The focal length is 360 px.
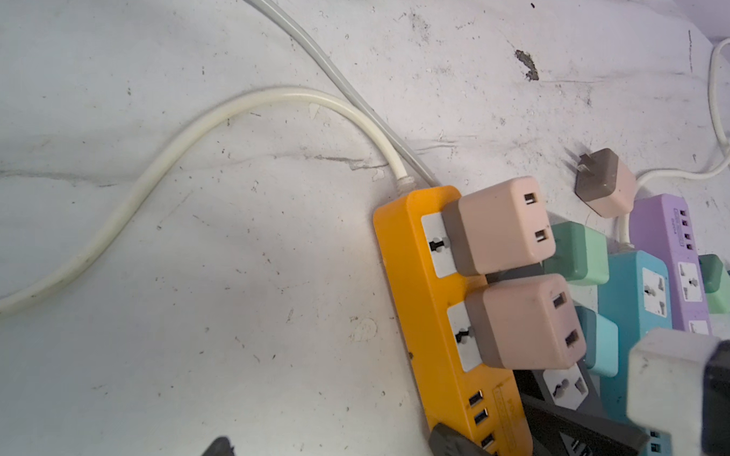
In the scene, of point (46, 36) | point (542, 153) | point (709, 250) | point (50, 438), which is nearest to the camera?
point (50, 438)

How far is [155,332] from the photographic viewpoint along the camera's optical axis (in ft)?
0.523

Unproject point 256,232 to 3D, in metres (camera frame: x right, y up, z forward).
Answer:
(-0.059, -0.003, 0.193)

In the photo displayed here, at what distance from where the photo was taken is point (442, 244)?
205 millimetres

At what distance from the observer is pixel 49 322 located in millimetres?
142

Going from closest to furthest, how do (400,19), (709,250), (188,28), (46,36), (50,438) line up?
(50,438)
(46,36)
(188,28)
(400,19)
(709,250)

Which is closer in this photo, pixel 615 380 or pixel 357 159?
pixel 357 159

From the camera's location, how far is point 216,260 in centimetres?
18.0

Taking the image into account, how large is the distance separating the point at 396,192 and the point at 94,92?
17.1cm

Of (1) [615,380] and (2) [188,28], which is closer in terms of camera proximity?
(2) [188,28]

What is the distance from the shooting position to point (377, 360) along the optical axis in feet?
0.688

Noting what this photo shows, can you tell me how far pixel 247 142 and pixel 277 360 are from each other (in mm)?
112

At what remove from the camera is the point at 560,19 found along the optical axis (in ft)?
1.297

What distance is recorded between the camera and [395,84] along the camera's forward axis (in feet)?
0.870

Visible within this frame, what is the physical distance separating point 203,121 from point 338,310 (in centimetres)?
11.7

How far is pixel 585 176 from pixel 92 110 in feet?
1.205

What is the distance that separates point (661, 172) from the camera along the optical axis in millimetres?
421

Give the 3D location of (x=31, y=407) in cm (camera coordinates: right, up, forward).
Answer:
(-13.3, -6.7, 13.3)

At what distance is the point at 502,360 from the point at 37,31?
269 millimetres

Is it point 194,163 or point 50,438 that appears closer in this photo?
point 50,438

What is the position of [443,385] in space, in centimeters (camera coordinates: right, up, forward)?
(4.2, -8.0, 19.4)

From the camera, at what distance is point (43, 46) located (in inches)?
6.49

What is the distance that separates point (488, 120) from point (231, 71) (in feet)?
0.656
